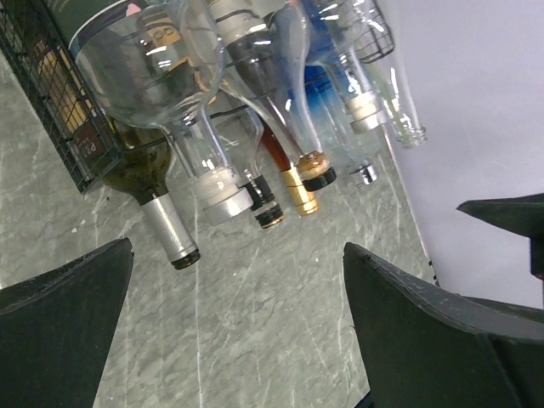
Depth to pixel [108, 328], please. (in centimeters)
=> 12.2
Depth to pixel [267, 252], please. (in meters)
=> 0.461
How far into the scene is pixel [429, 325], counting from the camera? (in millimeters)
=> 80
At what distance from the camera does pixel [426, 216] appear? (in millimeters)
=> 724
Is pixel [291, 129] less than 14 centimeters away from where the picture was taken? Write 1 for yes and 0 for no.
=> 0
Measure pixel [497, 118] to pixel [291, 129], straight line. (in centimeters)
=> 44.6
